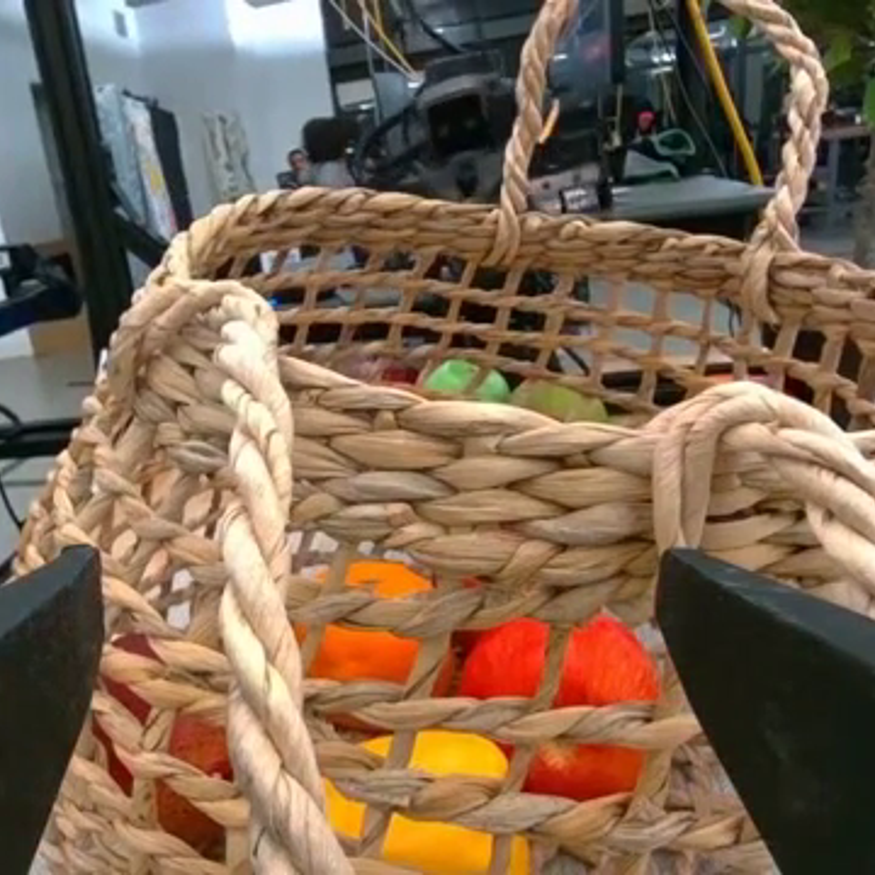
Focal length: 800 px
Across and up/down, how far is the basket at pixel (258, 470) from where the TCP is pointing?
left 2.0cm; up 0.8cm
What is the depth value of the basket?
about 12.4cm
